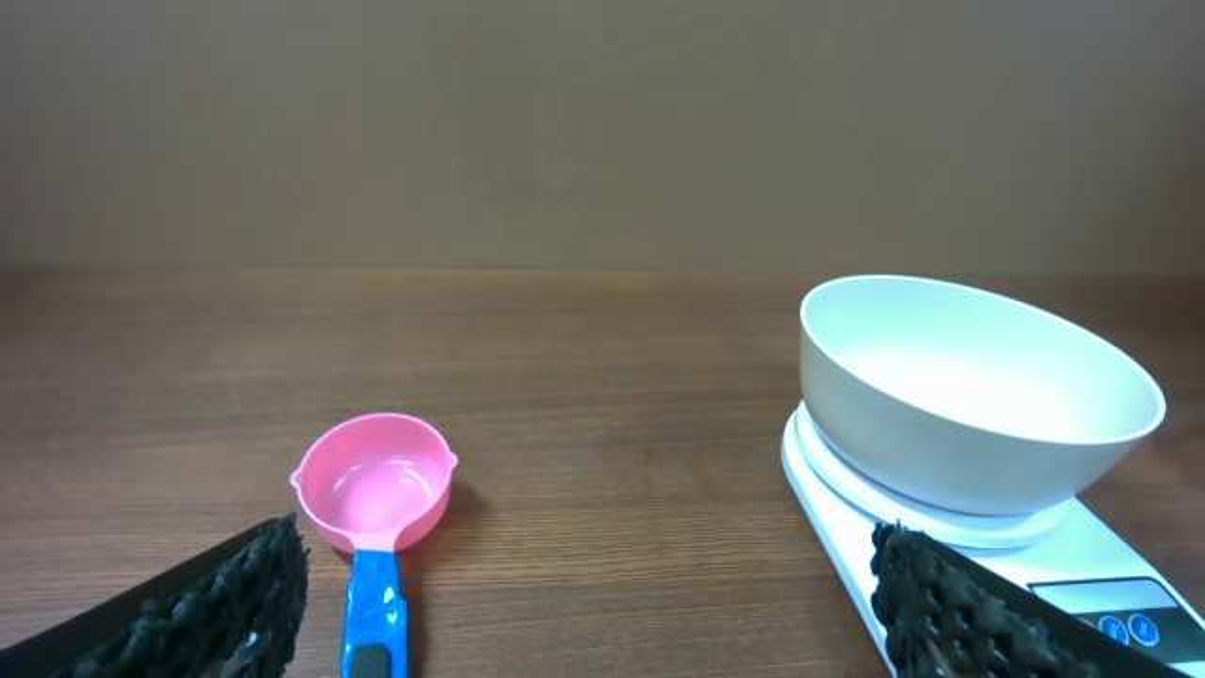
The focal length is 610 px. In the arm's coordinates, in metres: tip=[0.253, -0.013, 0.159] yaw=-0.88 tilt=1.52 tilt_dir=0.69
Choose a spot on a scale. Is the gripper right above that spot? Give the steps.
Scale: at (1057, 552)
Where the gripper would land: below the picture
Error right in the picture ≈ 0.232 m
Error up in the picture ≈ 0.144 m
Picture right, in the arm's axes = (cos(yaw), sin(yaw)) = (cos(-0.88), sin(-0.88)) = (0.637, -0.771)
Picture up, in the arm's axes = (-sin(yaw), cos(yaw)) = (0.771, 0.637)
Move = error right · picture right + error up · picture up = 0.232 · (0.637, -0.771) + 0.144 · (0.771, 0.637) = (0.259, -0.087) m
Goal = tip + move = (0.253, -0.013) + (0.259, -0.087) = (0.512, -0.100) m
Length of the move = √(0.259² + (-0.087)²) = 0.273 m
Lined up (within 0.02 m)? 0.273 ≥ 0.02, so no
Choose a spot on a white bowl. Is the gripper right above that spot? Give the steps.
White bowl: at (981, 403)
Where the gripper would land: below the picture
Error right in the picture ≈ 0.235 m
Error up in the picture ≈ 0.237 m
Picture right, in the arm's axes = (cos(yaw), sin(yaw)) = (cos(-0.88), sin(-0.88)) = (0.637, -0.771)
Picture up, in the arm's axes = (-sin(yaw), cos(yaw)) = (0.771, 0.637)
Move = error right · picture right + error up · picture up = 0.235 · (0.637, -0.771) + 0.237 · (0.771, 0.637) = (0.332, -0.030) m
Goal = tip + move = (0.253, -0.013) + (0.332, -0.030) = (0.585, -0.043) m
Length of the move = √(0.332² + (-0.030)²) = 0.333 m
Lined up (within 0.02 m)? 0.333 ≥ 0.02, so no
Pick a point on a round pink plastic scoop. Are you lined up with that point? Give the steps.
Round pink plastic scoop: at (369, 479)
Where the gripper would land: below the picture
Error right in the picture ≈ -0.121 m
Error up in the picture ≈ 0.187 m
Picture right, in the arm's axes = (cos(yaw), sin(yaw)) = (cos(-0.88), sin(-0.88)) = (0.637, -0.771)
Picture up, in the arm's axes = (-sin(yaw), cos(yaw)) = (0.771, 0.637)
Move = error right · picture right + error up · picture up = -0.121 · (0.637, -0.771) + 0.187 · (0.771, 0.637) = (0.067, 0.212) m
Goal = tip + move = (0.253, -0.013) + (0.067, 0.212) = (0.320, 0.199) m
Length of the move = √(0.067² + 0.212²) = 0.222 m
Lined up (within 0.02 m)? 0.222 ≥ 0.02, so no
